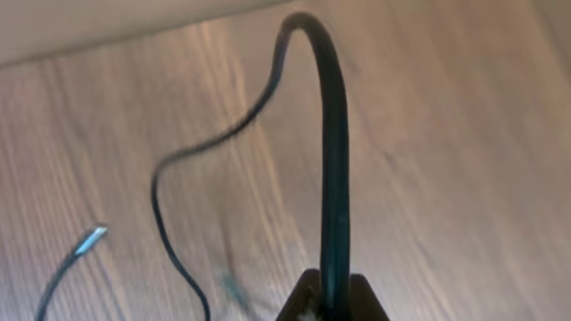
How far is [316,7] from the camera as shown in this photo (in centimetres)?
51.9

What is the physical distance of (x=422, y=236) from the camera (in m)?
0.471

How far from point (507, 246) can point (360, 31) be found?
288 millimetres

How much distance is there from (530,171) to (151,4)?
1.452 feet

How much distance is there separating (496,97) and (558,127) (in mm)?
84

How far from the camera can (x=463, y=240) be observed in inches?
18.63

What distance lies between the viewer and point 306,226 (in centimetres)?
46.5

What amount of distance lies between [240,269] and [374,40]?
0.287m

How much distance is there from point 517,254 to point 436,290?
101 millimetres

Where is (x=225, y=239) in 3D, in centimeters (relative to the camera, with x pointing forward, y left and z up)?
(45.7, 5.6, -7.5)

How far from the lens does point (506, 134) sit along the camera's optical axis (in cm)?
50.4

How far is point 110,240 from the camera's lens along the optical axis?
0.451 metres

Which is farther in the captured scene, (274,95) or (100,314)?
(274,95)

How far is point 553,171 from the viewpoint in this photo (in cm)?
49.8

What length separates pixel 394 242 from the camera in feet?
1.535

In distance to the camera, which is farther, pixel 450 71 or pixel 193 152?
pixel 450 71

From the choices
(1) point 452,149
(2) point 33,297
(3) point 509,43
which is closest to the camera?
(2) point 33,297

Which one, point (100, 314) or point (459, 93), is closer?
point (100, 314)

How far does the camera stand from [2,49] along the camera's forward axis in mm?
461

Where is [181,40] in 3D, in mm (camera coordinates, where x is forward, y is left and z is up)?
(500, 109, 128)

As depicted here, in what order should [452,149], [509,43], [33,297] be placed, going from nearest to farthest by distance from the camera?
[33,297]
[452,149]
[509,43]

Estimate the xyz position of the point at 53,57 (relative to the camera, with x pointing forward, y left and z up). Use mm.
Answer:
(487, 231, 104)

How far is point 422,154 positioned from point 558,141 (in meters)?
0.172
